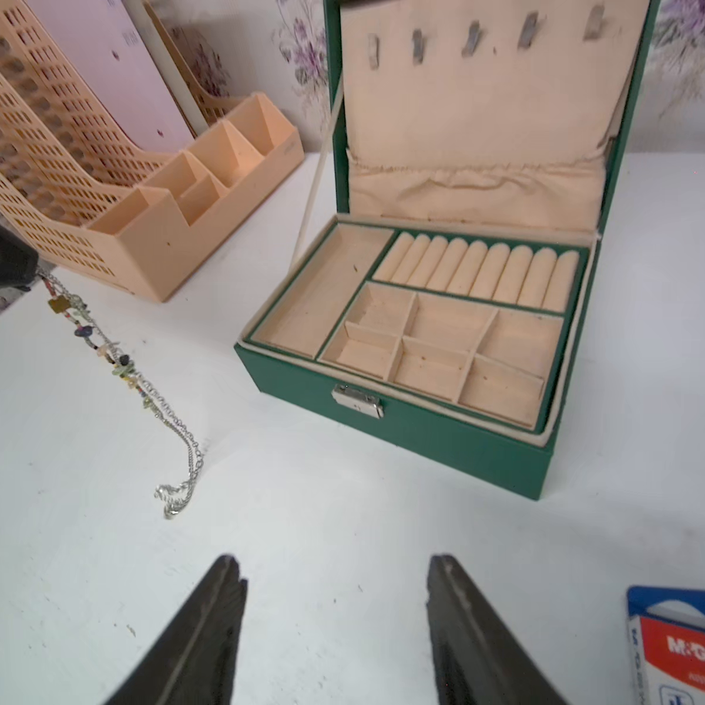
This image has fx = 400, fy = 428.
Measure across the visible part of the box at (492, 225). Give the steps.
Physical size ~ 23.1 cm
Opposite edges: (336, 188), (598, 250)
Size in the image = sqrt((598 - 336)**2 + (250 - 188)**2) = 269 px
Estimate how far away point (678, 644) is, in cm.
18.0
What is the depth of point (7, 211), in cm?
55.4
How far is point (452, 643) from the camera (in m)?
0.072
